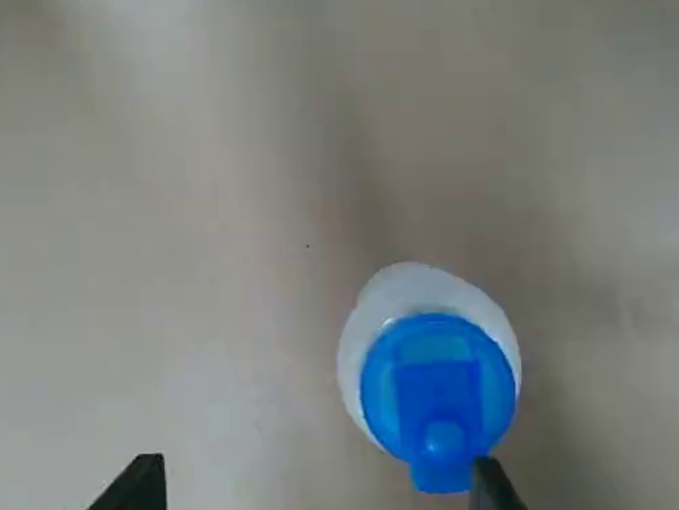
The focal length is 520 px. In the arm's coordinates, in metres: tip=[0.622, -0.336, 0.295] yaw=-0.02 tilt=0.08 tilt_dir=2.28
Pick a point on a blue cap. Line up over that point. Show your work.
Blue cap: pixel (437, 384)
Spot straight below the gripper: (344, 388)
Offset right in the picture: about 0.040 m
Offset up in the picture: about 0.013 m
Picture right, in the arm's axes = (cos(yaw), sin(yaw)) = (cos(-0.02), sin(-0.02)) = (1.000, -0.020)
Picture up, in the arm's axes = (-sin(yaw), cos(yaw)) = (0.020, 1.000)
Move = offset right * picture right + offset up * picture up = 0.040 * (1.000, -0.020) + 0.013 * (0.020, 1.000) = (0.040, 0.012) m
Target = tip + move = (0.622, -0.336) + (0.040, 0.012) = (0.662, -0.324) m
Length of the move = sqrt(0.040^2 + 0.012^2) = 0.042 m
Lined up already (within 0.02 m)? 0.042 >= 0.02, so no
